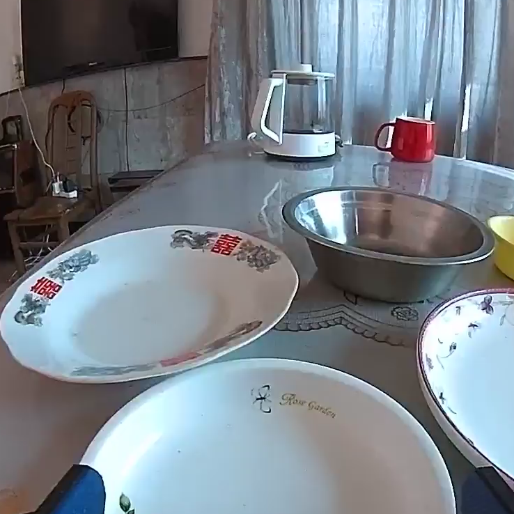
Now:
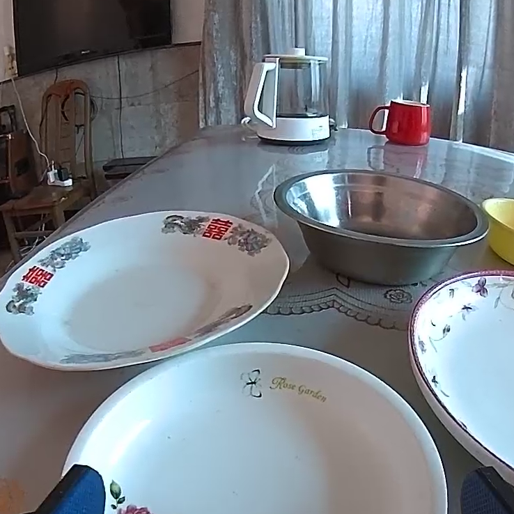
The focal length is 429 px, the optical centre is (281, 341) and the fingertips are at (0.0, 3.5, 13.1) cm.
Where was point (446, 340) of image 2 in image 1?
[452, 357]
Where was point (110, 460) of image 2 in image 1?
[120, 473]
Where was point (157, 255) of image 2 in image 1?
[165, 270]
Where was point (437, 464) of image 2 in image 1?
[445, 481]
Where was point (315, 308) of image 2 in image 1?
[323, 325]
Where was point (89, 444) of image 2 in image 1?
[99, 457]
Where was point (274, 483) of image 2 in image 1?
[283, 498]
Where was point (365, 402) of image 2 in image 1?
[375, 418]
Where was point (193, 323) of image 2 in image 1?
[204, 338]
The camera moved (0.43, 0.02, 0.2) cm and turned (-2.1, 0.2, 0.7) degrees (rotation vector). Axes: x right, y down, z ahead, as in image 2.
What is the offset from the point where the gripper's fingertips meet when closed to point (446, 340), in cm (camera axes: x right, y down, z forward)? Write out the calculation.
In image 1: (452, 357)
Lens distortion: small
Without the rotation = (452, 357) rotated by (2.1, -0.2, -0.7) degrees = (450, 339)
Disparity in x = 450 - 446 = 4 px, too small to triangulate
Estimated depth ≈ 25.2 cm
Right of the camera ≈ 10.2 cm
Down from the camera ≈ -0.1 cm
From the fingertips = (right, down, depth) - fingertips = (10.2, -0.1, 25.2) - (0.0, 3.5, 13.1) = (10.2, -3.6, 12.1) cm
Between the fingers? no
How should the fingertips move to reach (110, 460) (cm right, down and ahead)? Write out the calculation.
In image 1: (120, 473)
Lens distortion: large, but it mostly cancels out here
Without the rotation = (120, 473) rotated by (2.1, -0.2, -0.7) degrees = (122, 458)
Disparity in x = 122 - 110 = 12 px
Pixels from centre = 122 - 281 = -159 px
Depth = (focal length · move right - pixels from centre · move ahead) / disparity = (429 · 0.43 - (-159) · 0.2) / 12 = (184.47 - (-31.8)) / 12 = 216.27 / 12 = 18.0 cm
Right of the camera ≈ -7.8 cm
Down from the camera ≈ 5.4 cm
From the fingertips = (right, down, depth) - fingertips = (-7.8, 5.4, 18.0) - (0.0, 3.5, 13.1) = (-7.8, 1.9, 4.9) cm
Between the fingers? no
